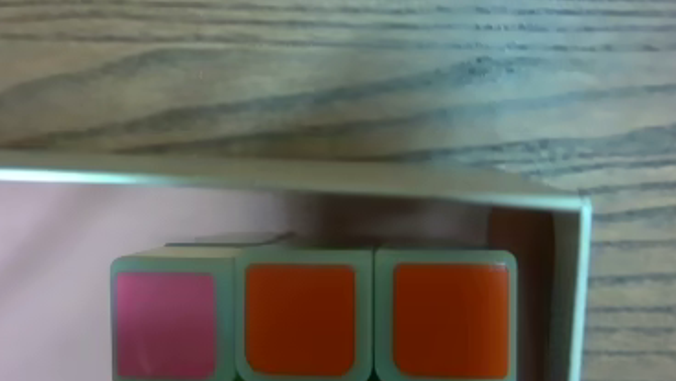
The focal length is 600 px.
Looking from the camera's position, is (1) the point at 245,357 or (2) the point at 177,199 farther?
(2) the point at 177,199

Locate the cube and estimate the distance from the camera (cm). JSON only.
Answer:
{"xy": [313, 323], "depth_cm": 7.9}

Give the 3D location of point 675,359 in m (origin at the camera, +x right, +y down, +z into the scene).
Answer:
(0.100, 0.050, 0.179)

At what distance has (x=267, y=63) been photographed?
18.5 cm

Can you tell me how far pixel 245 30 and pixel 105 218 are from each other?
0.076m

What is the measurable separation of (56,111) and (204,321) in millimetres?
143

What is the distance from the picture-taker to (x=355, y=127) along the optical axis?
18.4 cm

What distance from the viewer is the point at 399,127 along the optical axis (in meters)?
0.183

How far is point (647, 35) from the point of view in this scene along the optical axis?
6.84 inches

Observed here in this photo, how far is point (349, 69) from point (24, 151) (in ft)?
0.367

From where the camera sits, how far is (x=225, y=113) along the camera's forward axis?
0.616 ft

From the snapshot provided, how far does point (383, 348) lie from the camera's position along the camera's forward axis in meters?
0.079

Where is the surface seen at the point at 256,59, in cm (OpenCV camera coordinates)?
(-2.6, -4.0, 18.5)

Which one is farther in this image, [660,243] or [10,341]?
[10,341]

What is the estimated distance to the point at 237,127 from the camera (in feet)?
0.615

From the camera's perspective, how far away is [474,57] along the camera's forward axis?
0.587 ft

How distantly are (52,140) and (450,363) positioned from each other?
0.165 m
